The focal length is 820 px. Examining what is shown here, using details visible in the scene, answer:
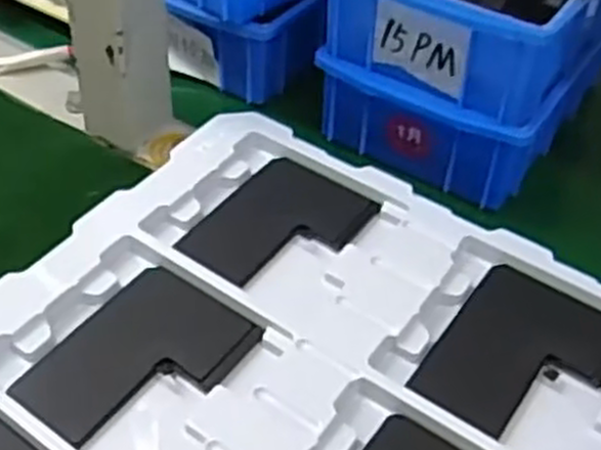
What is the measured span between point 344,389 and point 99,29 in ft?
0.80

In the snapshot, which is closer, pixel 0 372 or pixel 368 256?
pixel 0 372

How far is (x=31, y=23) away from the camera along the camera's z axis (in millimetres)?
609

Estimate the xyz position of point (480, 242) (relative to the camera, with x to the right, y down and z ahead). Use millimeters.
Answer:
(86, 8, 398)

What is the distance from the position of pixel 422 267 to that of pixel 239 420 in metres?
0.12

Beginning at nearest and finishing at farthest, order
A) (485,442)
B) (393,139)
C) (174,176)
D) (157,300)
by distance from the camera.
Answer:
1. (485,442)
2. (157,300)
3. (174,176)
4. (393,139)

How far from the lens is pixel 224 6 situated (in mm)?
485

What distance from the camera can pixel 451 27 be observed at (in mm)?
422

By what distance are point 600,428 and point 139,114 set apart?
297 mm

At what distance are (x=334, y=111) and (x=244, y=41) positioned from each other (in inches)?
2.89

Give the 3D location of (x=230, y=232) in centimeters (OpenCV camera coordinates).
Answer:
(-3.4, 0.4, 40.3)

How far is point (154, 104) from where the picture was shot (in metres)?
0.49

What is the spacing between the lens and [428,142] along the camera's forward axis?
47.7 cm

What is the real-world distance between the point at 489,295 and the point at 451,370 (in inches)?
1.88

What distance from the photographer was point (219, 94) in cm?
56.1

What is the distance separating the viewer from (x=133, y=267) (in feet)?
1.25

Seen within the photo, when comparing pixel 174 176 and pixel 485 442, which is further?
pixel 174 176

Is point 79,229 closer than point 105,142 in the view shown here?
Yes

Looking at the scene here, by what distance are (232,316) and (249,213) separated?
67mm

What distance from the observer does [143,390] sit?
1.116ft

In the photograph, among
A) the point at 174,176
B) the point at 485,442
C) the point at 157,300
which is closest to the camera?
the point at 485,442

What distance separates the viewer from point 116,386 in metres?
0.34

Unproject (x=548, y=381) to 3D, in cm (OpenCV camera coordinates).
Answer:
(10.3, 6.5, 35.2)
